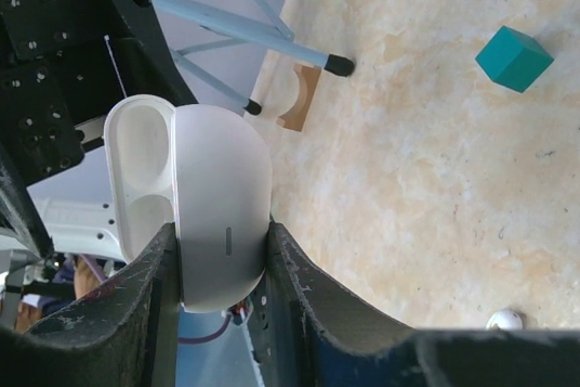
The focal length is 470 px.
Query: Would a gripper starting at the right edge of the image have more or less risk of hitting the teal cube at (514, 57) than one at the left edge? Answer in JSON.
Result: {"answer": "more"}
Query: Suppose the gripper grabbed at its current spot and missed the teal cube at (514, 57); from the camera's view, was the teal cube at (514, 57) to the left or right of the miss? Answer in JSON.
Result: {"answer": "right"}
